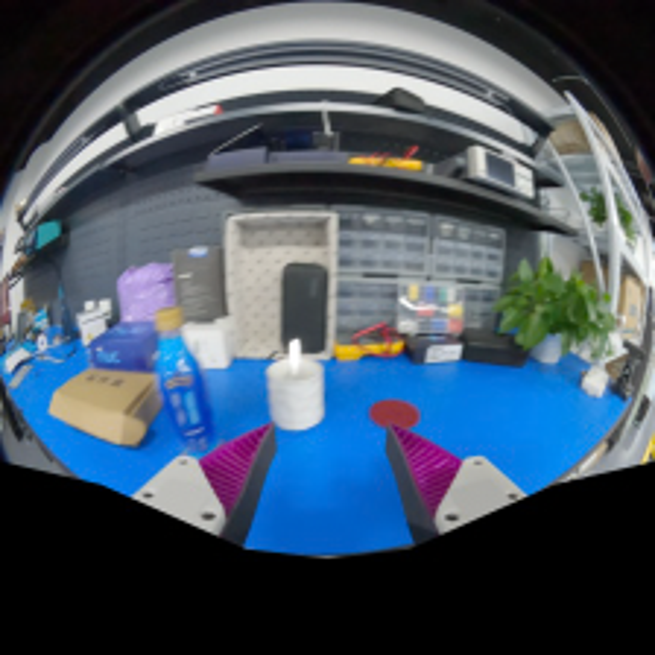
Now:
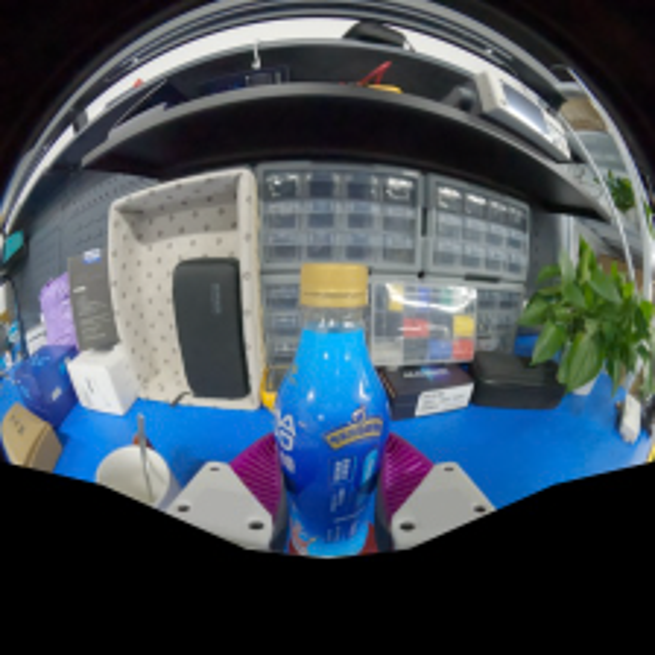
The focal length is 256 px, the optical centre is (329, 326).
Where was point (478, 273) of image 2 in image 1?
[465, 277]
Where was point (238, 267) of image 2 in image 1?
[326, 270]
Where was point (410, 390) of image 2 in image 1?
[421, 345]
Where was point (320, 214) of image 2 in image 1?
[369, 240]
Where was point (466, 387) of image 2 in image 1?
[457, 346]
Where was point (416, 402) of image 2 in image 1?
[425, 353]
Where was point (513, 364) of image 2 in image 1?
[488, 334]
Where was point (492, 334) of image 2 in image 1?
[477, 319]
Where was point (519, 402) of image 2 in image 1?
[493, 359]
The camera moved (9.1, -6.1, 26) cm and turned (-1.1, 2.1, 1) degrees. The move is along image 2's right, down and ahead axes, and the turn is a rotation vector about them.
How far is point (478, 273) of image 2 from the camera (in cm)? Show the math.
In image 1: (465, 277)
Lens distortion: too large to triangulate
Depth ≈ 43.5 cm
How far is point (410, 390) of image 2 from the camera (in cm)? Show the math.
In image 1: (421, 345)
Lens distortion: small
Corrected for the turn = (421, 345) rotated by (1.1, -2.1, -1) degrees = (411, 338)
Disparity in y = 338 − 390 = -52 px
Pixels from centre = 338 − 326 = 12 px
Depth = (focal length × move down − pixels from centre × move ahead) / disparity = (256 × (-6.1) − 12 × 26) / (-52) = (-1561.6 − 312) / (-52) = -1873.6 / (-52) = 36.0 cm
